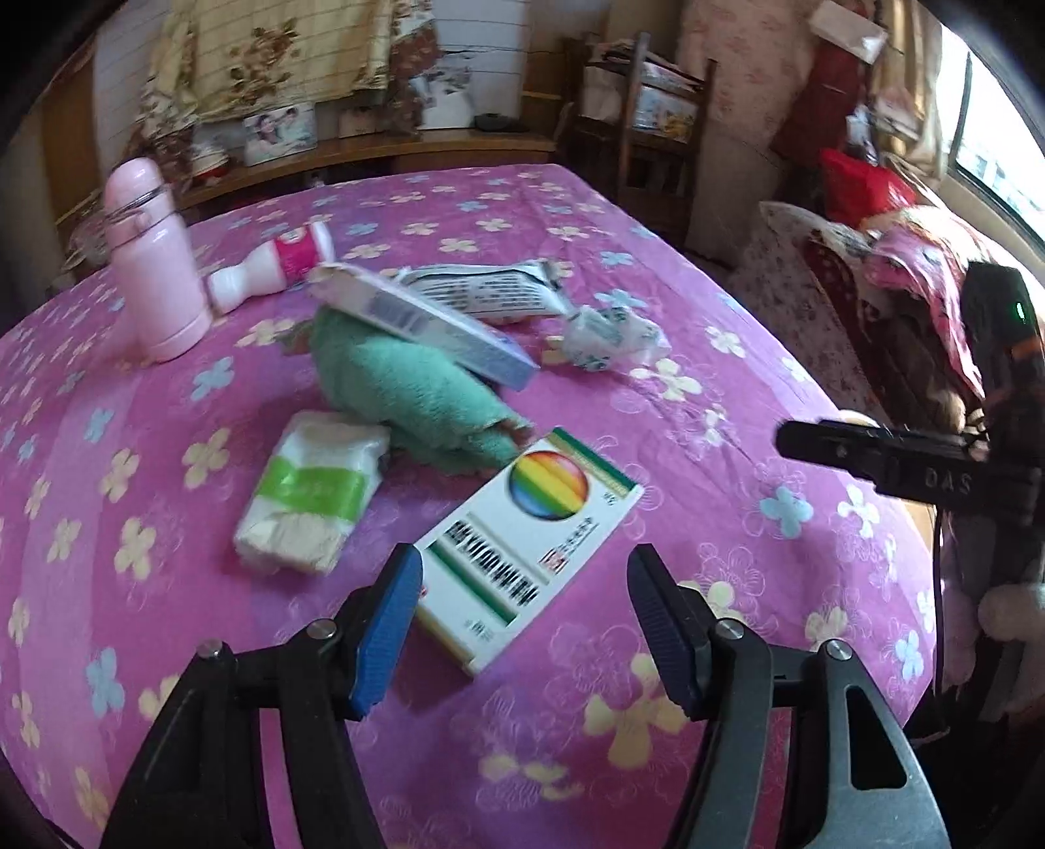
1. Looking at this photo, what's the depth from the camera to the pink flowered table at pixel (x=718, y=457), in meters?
Around 0.220 meters.
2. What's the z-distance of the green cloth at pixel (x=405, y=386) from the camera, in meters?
Approximately 0.167 meters.
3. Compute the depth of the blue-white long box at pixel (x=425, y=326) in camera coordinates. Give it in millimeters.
174 millimeters from the camera.
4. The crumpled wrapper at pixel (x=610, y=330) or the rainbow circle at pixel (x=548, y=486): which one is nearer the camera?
That's the rainbow circle.
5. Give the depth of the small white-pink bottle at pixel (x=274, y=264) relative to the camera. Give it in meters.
Maybe 0.256 meters.
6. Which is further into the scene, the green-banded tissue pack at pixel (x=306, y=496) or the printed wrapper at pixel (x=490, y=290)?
Farther: the printed wrapper
